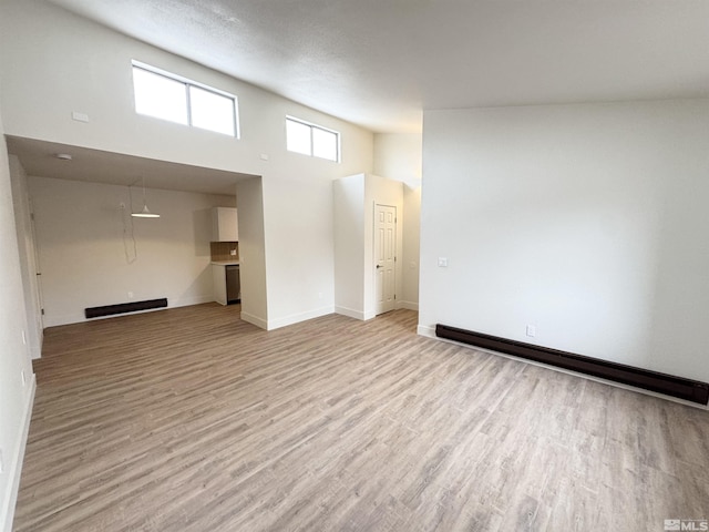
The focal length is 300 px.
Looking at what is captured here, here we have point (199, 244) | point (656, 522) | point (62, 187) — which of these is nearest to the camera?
point (656, 522)

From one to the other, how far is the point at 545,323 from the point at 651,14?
295 cm

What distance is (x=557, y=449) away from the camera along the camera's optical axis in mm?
2268

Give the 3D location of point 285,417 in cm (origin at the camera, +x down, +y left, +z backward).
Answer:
(134, 62, -264)

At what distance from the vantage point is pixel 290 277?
5281 mm

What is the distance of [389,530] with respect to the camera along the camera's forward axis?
163 cm

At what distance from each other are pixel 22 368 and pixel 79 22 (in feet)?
11.4

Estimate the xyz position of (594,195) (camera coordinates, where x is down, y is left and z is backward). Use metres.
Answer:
(-0.78, -2.68, -3.32)

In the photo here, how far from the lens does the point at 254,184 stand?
16.1 ft

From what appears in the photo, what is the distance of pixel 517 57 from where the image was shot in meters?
2.68

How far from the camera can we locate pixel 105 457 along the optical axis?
2180 millimetres

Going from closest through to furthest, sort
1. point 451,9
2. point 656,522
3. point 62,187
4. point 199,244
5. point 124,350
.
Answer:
point 656,522, point 451,9, point 124,350, point 62,187, point 199,244

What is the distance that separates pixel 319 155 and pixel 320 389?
4.30 metres

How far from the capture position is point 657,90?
2.85m

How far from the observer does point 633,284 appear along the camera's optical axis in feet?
10.4

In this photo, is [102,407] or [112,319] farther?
[112,319]

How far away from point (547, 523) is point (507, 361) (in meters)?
2.29

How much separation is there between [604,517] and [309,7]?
4.02 meters

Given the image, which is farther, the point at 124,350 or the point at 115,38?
the point at 124,350

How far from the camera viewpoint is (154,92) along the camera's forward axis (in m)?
3.73

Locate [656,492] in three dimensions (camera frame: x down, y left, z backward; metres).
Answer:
(1.44, -1.92, -1.90)

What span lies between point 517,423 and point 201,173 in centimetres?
506

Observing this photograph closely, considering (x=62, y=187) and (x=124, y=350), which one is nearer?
(x=124, y=350)
